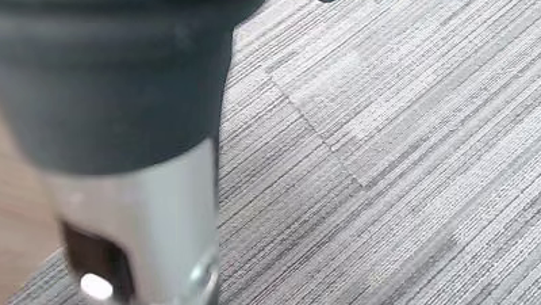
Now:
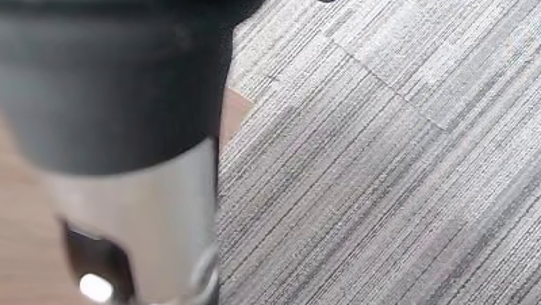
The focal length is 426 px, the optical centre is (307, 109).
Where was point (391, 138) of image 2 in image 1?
[310, 188]
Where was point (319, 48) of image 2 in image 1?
[256, 83]
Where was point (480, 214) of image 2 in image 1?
[383, 280]
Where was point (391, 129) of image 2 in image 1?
[312, 178]
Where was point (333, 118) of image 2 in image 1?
[255, 158]
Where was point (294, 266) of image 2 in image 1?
out of view
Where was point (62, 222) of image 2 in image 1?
on the gripper
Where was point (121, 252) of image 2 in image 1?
on the gripper
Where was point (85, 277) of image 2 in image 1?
on the gripper
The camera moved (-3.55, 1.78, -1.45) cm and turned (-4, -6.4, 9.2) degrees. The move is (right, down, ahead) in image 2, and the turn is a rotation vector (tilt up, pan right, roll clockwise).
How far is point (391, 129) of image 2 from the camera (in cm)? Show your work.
In image 1: (312, 178)
Lens distortion: small
Without the rotation = (312, 178) rotated by (4, 6.4, -9.2) degrees = (368, 143)
Disparity in x = 368 - 391 = -23 px
Pixels from centre = 368 - 307 = 61 px
Depth = (focal length · move right - pixels from centre · move ahead) / disparity = (426 · (-3.55) - 61 · (-1.45)) / (-23) = (-1512.3 - (-88.45)) / (-23) = -1423.85 / (-23) = 61.9 cm
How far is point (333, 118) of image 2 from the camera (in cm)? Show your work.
In image 1: (255, 158)
Lens distortion: small
Without the rotation = (255, 158) rotated by (4, 6.4, -9.2) degrees = (309, 132)
Disparity in x = 309 - 333 = -24 px
Pixels from centre = 309 - 307 = 2 px
Depth = (focal length · move right - pixels from centre · move ahead) / disparity = (426 · (-3.55) - 2 · (-1.45)) / (-24) = (-1512.3 - (-2.9)) / (-24) = -1509.4 / (-24) = 62.9 cm
